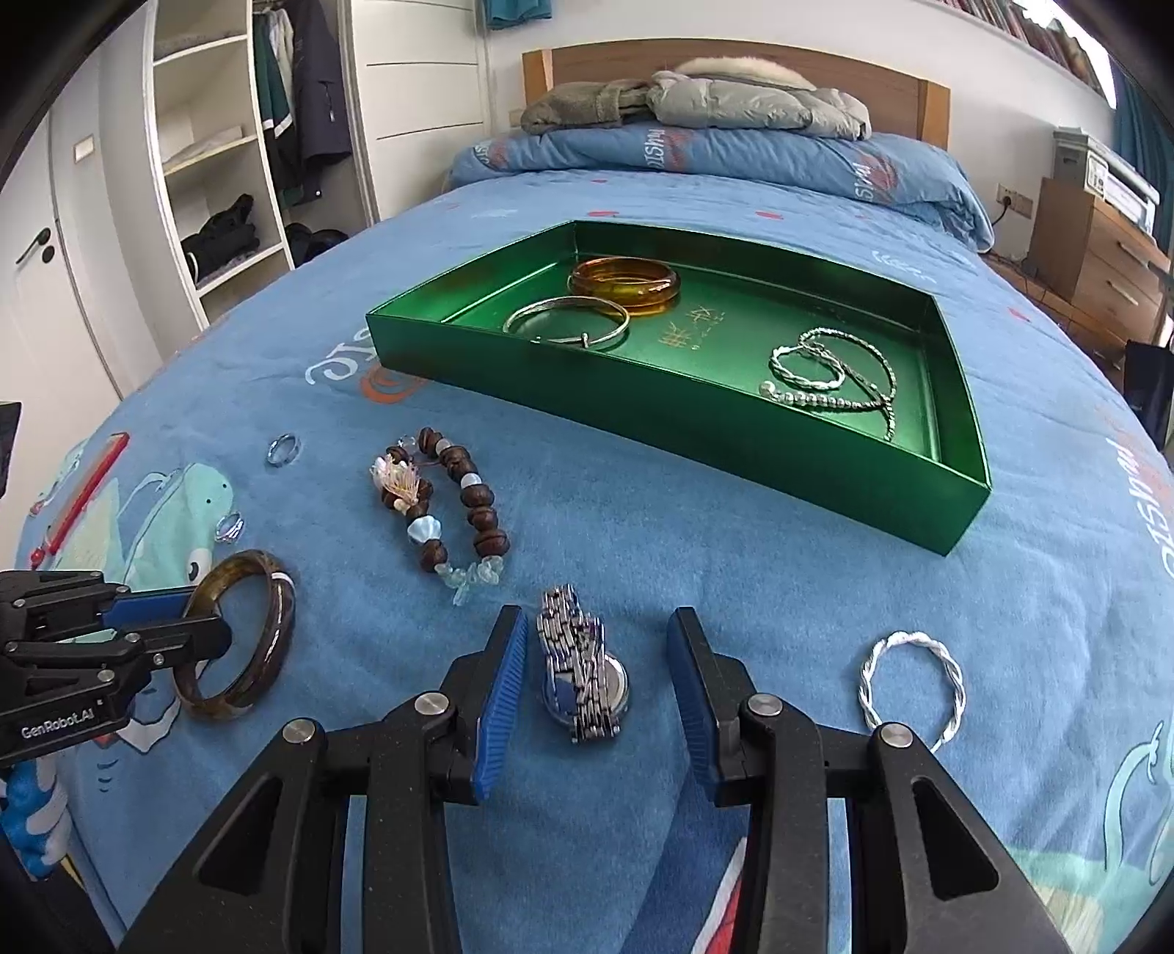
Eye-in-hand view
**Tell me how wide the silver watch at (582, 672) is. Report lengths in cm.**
About 1.8 centimetres.

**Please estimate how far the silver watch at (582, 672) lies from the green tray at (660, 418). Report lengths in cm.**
approx 9.5 centimetres

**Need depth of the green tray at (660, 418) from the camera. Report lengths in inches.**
Maybe 6.4 inches.

